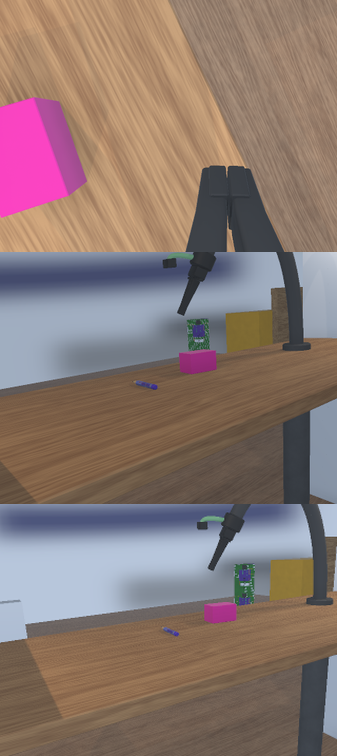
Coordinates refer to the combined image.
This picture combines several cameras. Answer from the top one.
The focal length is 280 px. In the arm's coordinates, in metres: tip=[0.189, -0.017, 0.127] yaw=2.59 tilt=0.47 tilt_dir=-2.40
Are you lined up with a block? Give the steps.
Block: at (29, 155)
Going straight down, the gripper lands at: (194, 148)
Error right in the image: about -0.129 m
Error up in the image: about 0.000 m
Image right, in the arm's axes = (cos(yaw), sin(yaw)) = (cos(2.59), sin(2.59)) = (-0.852, 0.524)
Image up, in the arm's axes = (-sin(yaw), cos(yaw)) = (-0.524, -0.852)
Move = error right * image right + error up * image up = -0.129 * (-0.852, 0.524) + 0.000 * (-0.524, -0.852) = (0.110, -0.068) m
Goal = tip + move = (0.189, -0.017) + (0.110, -0.068) = (0.299, -0.085) m
Distance to move = sqrt(0.110^2 + (-0.068)^2) = 0.129 m
Lined up (within 0.02 m)? 0.129 >= 0.02, so no
